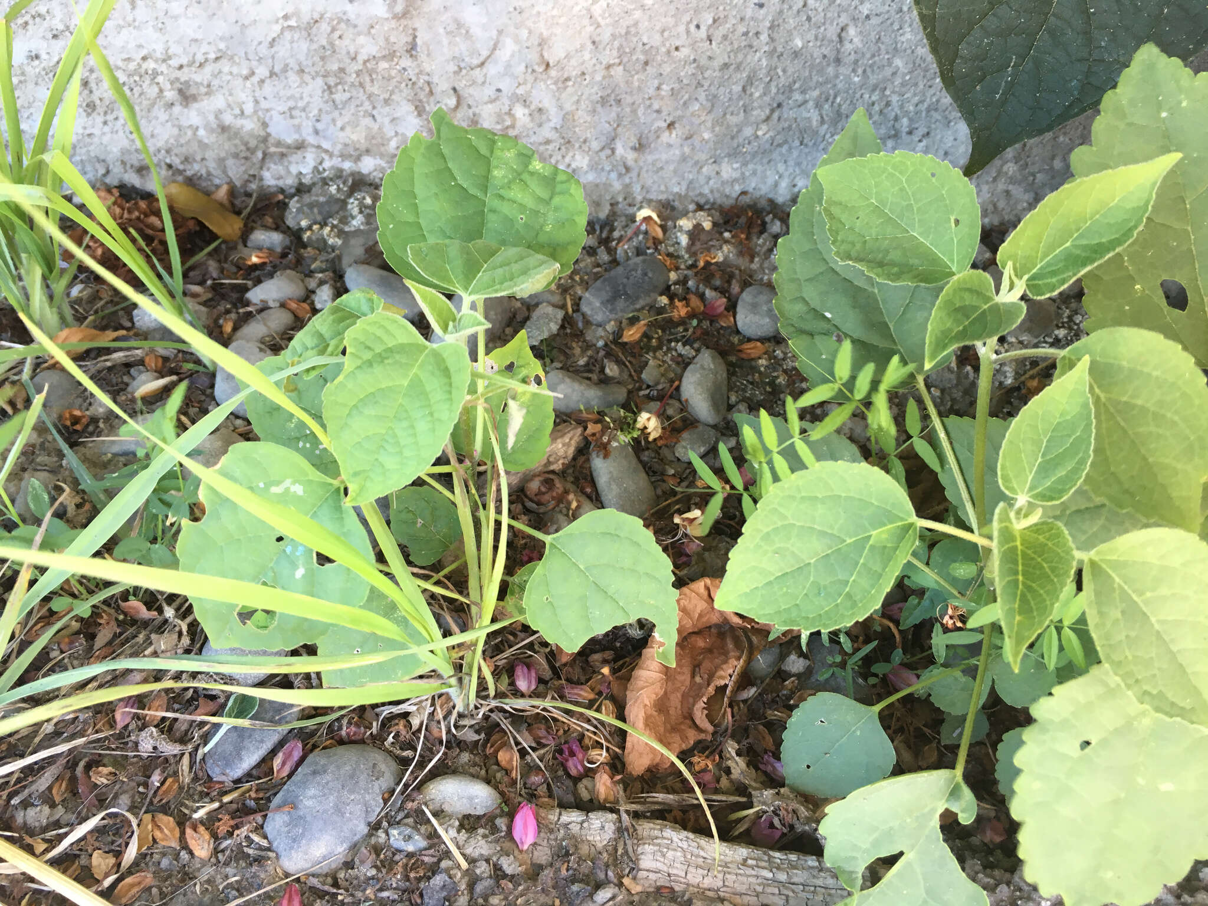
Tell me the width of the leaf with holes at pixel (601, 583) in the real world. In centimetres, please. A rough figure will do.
About 5 cm, judging by the image.
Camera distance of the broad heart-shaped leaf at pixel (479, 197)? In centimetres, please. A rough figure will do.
I'd estimate 34 cm.
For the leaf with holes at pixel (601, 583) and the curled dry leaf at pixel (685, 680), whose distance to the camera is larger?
It's the curled dry leaf.
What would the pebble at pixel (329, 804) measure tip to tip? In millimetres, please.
About 54 mm, I think.
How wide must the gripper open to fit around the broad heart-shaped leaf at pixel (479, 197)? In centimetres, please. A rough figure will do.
7 cm or so.
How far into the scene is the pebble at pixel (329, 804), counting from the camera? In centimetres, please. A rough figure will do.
The pebble at pixel (329, 804) sits about 35 cm away.
